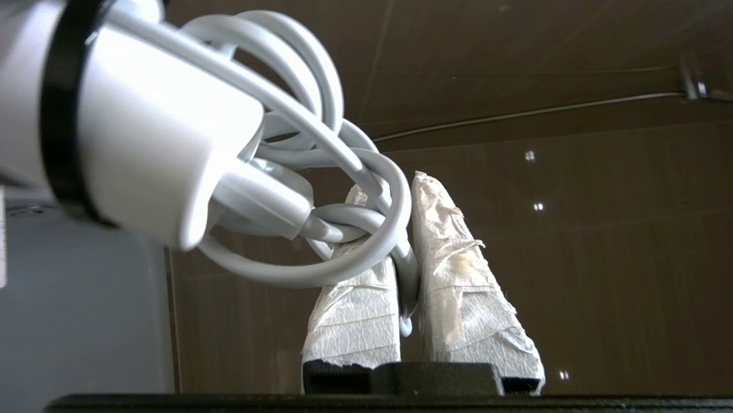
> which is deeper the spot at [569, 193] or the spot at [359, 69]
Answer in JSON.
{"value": "spot at [569, 193]"}
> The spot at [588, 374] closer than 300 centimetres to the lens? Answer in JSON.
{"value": true}
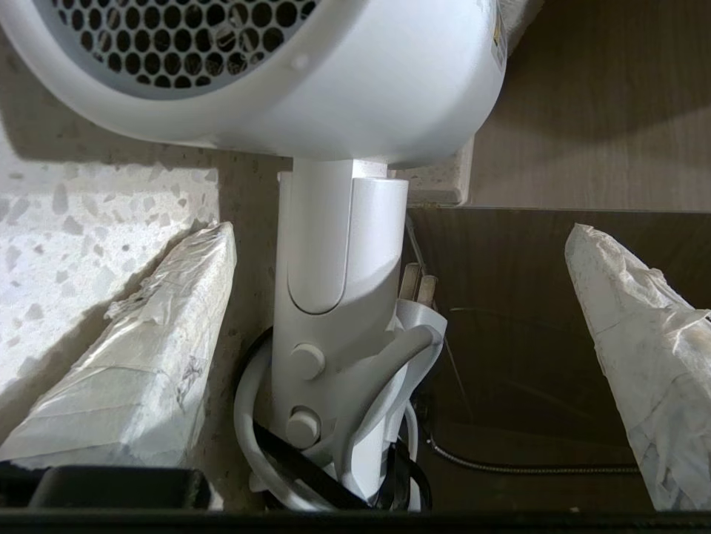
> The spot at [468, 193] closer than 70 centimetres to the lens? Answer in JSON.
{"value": true}
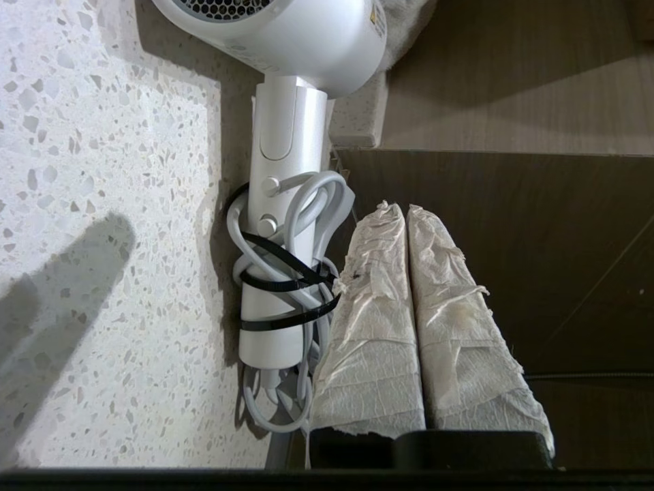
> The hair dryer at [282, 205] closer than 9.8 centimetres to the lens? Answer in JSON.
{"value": false}
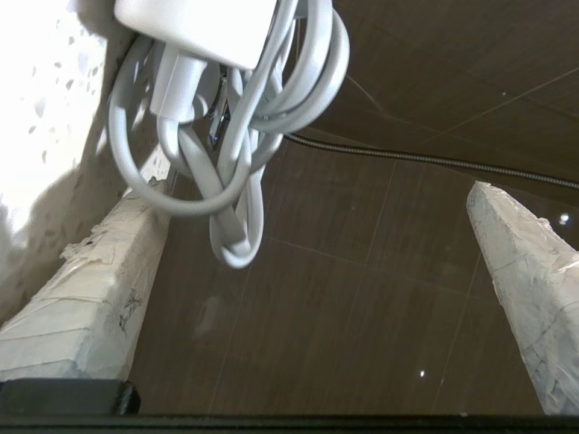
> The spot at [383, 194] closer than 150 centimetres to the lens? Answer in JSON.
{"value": true}
